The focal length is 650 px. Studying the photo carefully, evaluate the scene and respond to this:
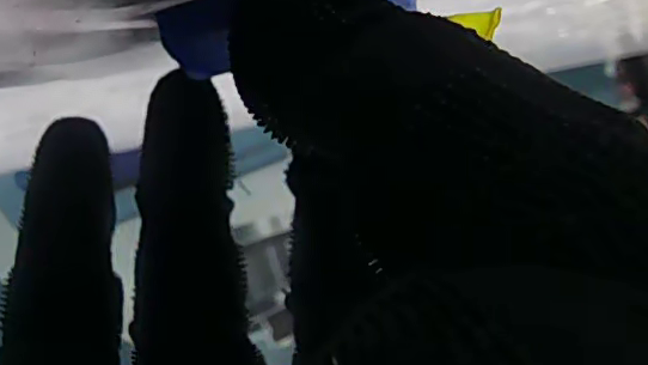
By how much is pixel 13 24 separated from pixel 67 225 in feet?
0.114

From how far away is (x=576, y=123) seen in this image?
5.9 centimetres

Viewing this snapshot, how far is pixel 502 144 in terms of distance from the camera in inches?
2.30

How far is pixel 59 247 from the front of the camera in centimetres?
9.9

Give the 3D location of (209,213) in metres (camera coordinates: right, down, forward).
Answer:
(-0.018, 0.005, 0.105)

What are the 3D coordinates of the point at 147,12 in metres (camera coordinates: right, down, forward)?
(-0.026, -0.025, 0.092)

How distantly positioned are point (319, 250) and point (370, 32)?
4.2 centimetres

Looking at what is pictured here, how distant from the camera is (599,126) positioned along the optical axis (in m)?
0.058

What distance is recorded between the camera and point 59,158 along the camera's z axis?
0.345 ft

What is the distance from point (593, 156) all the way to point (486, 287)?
1.5 cm

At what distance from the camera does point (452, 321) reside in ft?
0.159

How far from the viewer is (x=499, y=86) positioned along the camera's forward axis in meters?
0.063

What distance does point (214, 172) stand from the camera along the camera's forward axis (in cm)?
10.6

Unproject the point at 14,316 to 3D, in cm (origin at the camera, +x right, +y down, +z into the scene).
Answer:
(-4.6, 2.0, 9.5)

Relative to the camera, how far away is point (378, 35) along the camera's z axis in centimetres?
7.0
